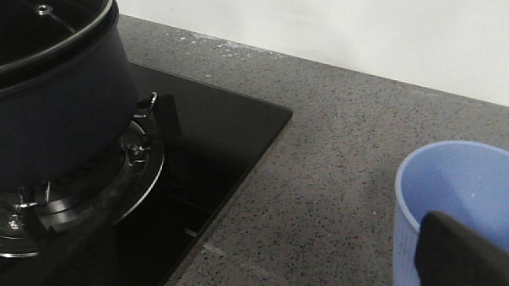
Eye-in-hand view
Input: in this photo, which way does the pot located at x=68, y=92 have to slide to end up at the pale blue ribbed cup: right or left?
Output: right
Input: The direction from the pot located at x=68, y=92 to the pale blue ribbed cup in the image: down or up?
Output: down
